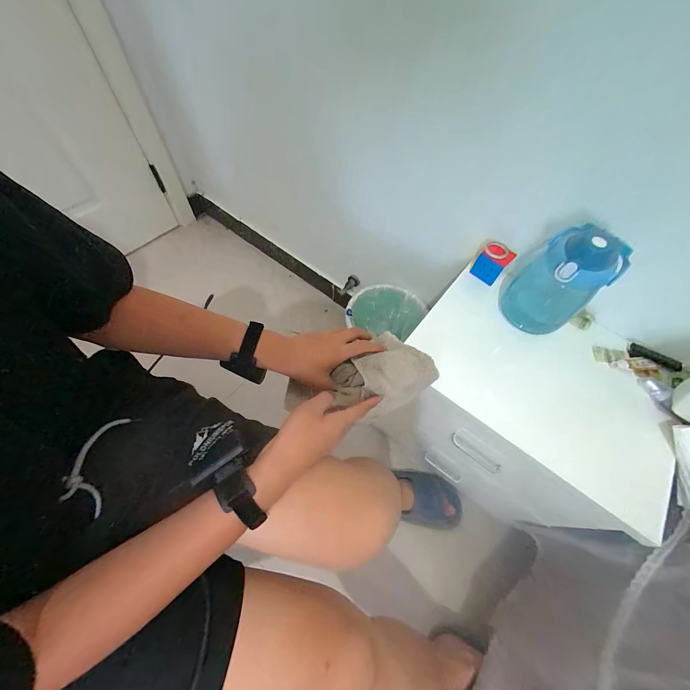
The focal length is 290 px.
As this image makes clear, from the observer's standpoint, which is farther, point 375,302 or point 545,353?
point 375,302

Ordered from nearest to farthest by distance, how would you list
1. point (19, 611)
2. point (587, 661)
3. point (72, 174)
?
point (19, 611) → point (587, 661) → point (72, 174)

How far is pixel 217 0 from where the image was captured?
619 millimetres

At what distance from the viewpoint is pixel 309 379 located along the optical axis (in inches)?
17.41

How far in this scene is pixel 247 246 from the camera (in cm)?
133.8

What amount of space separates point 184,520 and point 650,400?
73.7 centimetres

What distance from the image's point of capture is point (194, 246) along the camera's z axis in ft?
4.62

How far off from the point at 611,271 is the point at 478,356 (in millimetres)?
268

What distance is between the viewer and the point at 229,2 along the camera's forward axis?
59.6 centimetres

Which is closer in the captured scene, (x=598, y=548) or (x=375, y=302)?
(x=598, y=548)

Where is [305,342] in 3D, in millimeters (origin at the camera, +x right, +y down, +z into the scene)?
(-60, -4, 446)

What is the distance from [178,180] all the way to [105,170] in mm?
258

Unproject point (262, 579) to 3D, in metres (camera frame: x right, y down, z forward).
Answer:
(-0.115, 0.325, 0.407)

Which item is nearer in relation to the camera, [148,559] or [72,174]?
[148,559]

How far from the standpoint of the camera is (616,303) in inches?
23.03

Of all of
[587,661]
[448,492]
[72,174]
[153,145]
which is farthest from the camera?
[153,145]

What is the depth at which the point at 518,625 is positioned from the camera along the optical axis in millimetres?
554

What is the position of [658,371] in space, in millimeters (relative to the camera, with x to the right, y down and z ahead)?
(590, 51, 553)

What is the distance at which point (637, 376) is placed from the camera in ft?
1.76

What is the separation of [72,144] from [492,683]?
5.779 ft

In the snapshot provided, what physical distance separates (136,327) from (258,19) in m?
0.64

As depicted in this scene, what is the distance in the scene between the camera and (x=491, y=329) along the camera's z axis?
616 mm

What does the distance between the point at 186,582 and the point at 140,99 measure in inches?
56.01
